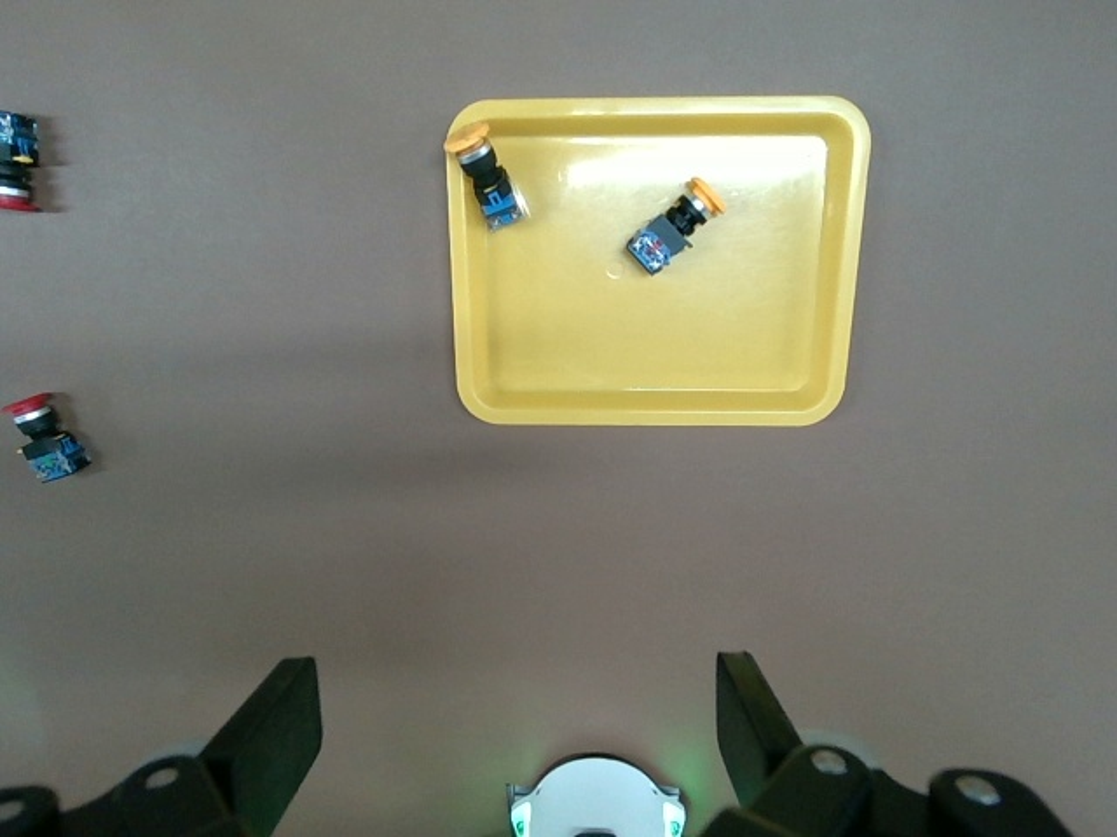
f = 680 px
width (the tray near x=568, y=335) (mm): 330
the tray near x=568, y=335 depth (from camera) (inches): 23.6
